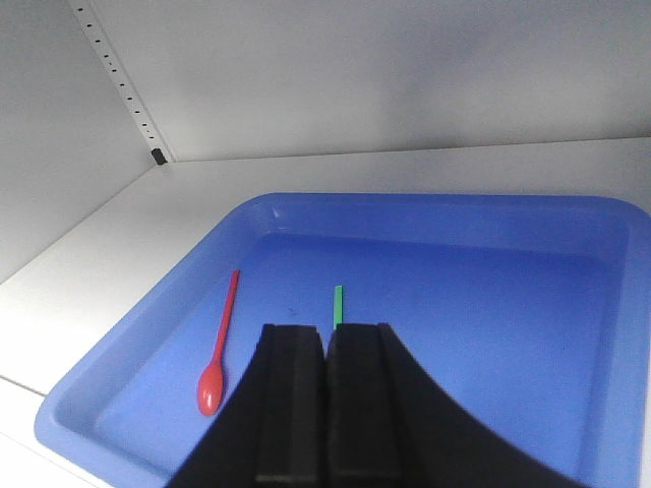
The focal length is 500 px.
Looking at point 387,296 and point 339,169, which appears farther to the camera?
point 339,169

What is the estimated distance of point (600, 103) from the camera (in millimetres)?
419

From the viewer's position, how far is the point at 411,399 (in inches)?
3.27

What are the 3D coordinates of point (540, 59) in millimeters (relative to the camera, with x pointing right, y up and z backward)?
(180, 141, -420)

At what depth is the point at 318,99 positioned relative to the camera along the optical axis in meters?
0.548

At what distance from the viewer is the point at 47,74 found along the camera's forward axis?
0.604 metres

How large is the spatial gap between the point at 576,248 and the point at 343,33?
29.8 centimetres

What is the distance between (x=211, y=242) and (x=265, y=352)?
1.106 ft

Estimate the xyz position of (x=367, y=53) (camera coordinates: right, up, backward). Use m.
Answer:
(0.042, 0.171, -0.489)

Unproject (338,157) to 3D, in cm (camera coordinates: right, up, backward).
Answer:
(1.6, 8.1, -56.2)

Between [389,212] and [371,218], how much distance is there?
0.017 metres

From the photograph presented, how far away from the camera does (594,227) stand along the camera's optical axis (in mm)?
310

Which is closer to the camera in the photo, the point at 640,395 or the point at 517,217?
the point at 640,395

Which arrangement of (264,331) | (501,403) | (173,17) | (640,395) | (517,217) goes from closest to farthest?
(264,331) < (640,395) < (501,403) < (517,217) < (173,17)

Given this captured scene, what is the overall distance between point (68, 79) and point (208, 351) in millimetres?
447

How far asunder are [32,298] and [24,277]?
0.197 feet

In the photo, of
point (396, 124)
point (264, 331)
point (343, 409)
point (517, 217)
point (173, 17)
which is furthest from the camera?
point (173, 17)

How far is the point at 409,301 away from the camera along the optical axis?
0.336m

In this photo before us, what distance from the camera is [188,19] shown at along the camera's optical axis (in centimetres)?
56.3

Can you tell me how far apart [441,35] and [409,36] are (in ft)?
0.099

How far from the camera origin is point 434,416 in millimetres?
78

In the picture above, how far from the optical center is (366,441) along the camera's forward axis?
0.260ft

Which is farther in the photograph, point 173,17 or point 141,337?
point 173,17
